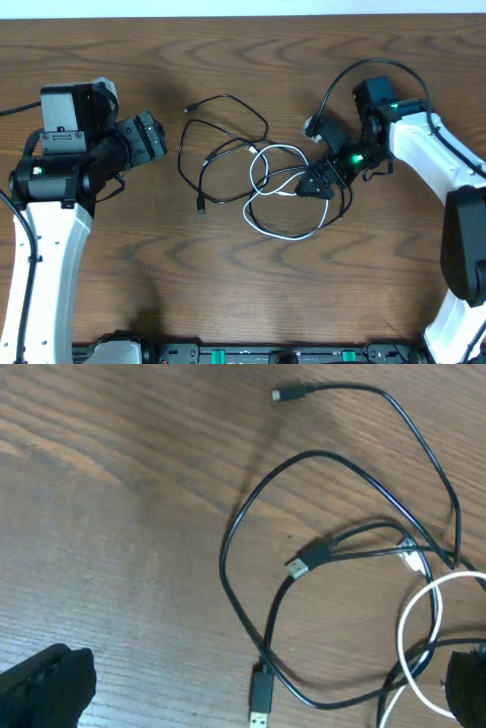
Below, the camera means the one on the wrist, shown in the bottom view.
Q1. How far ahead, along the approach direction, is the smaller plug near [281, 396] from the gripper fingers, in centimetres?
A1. 28 centimetres

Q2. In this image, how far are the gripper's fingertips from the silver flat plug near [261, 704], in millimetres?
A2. 237 millimetres

